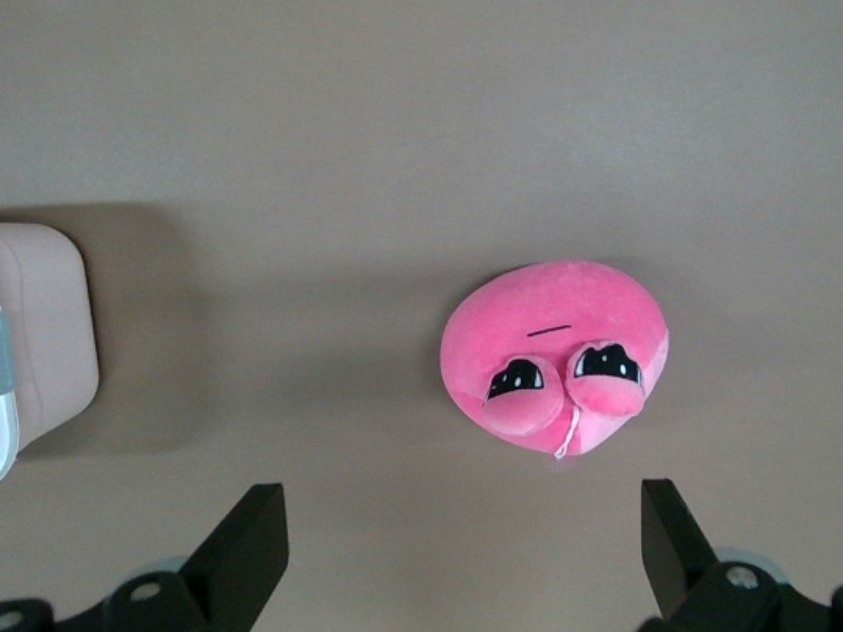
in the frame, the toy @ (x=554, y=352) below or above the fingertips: above
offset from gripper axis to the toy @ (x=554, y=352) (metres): right: 0.05, down: 0.03
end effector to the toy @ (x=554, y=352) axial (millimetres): 279
